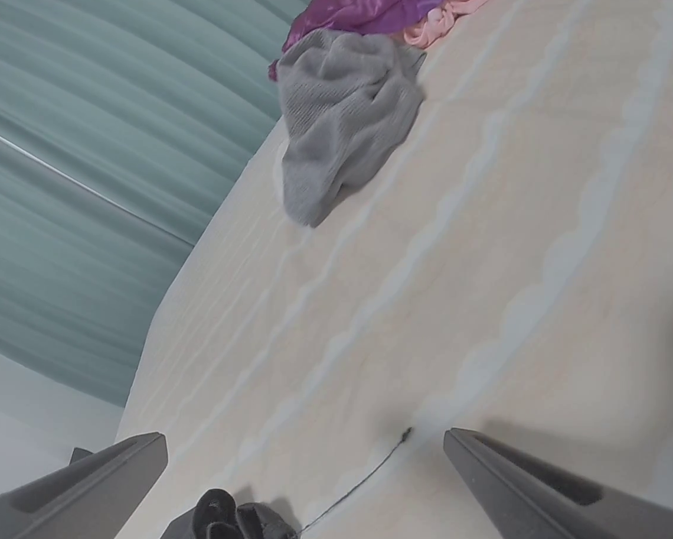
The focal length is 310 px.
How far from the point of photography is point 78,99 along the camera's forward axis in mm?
1015

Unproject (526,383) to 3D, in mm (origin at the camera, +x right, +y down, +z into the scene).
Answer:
(71, 40, 99)

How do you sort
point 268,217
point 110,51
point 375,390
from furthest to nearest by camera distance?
1. point 110,51
2. point 268,217
3. point 375,390

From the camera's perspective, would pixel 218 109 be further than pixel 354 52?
Yes

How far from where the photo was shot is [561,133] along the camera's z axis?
0.13 meters

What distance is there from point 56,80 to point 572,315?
6.018ft

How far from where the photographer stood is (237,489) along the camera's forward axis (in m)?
0.19

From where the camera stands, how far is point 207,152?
1.35 metres

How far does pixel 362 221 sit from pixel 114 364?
232.8 centimetres

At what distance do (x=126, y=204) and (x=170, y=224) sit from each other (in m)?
0.26

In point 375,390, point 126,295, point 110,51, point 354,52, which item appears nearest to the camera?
point 375,390

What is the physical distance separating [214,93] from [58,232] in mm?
1135

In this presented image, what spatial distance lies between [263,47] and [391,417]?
1547 millimetres

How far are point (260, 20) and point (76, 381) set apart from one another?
2643 mm

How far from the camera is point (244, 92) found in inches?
49.86

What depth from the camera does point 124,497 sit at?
52 mm

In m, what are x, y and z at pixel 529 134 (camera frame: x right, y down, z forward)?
(0.107, -0.074, 0.148)

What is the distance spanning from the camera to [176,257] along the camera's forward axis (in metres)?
1.54

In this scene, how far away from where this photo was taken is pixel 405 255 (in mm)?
184

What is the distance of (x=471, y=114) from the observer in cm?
19.6

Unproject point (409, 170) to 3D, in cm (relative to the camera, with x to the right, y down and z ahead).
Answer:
(5.5, -7.3, 22.3)

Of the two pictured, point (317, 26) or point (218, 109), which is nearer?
point (317, 26)

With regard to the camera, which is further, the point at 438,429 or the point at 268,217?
the point at 268,217
